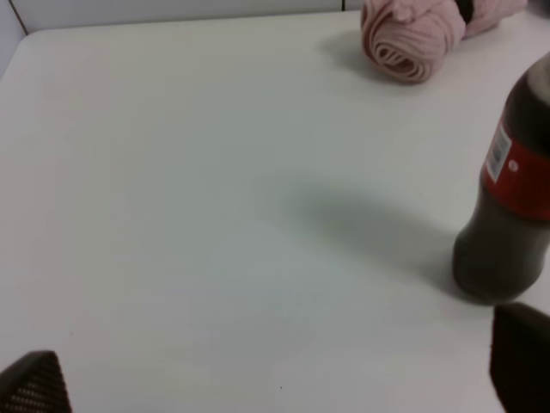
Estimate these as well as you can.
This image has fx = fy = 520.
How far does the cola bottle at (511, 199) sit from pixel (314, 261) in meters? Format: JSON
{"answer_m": 0.172}
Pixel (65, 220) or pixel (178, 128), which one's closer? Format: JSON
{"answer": "pixel (65, 220)"}
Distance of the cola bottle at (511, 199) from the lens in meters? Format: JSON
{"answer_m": 0.314}
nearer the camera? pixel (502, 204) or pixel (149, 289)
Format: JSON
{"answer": "pixel (502, 204)"}
